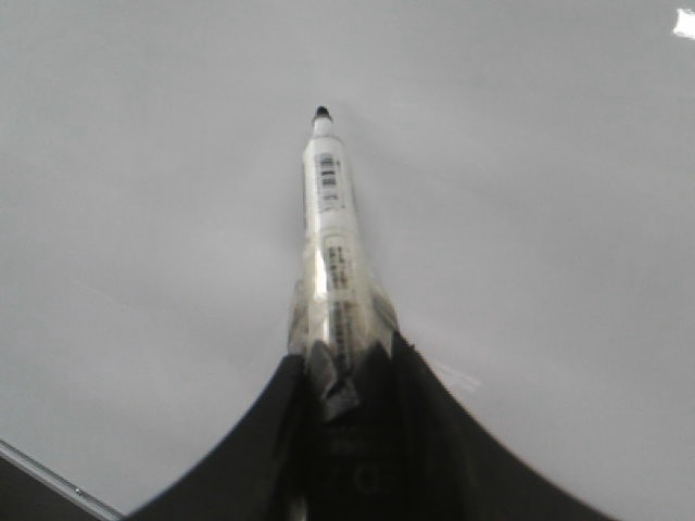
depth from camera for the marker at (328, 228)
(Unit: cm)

~15.7 cm.

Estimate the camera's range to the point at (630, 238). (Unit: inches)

~7.4 in.

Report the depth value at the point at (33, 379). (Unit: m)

~0.357 m.

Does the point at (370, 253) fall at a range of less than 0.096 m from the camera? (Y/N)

N.

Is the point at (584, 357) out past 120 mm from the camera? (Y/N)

Y.

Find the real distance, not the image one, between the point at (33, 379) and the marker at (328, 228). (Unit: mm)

~298 mm.

